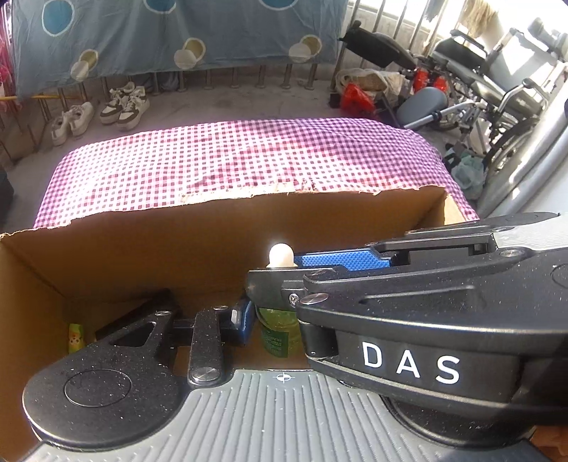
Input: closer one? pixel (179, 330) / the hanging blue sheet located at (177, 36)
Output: pixel (179, 330)
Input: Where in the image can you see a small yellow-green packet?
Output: (76, 337)
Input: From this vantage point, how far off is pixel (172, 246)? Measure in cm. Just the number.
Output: 13.8
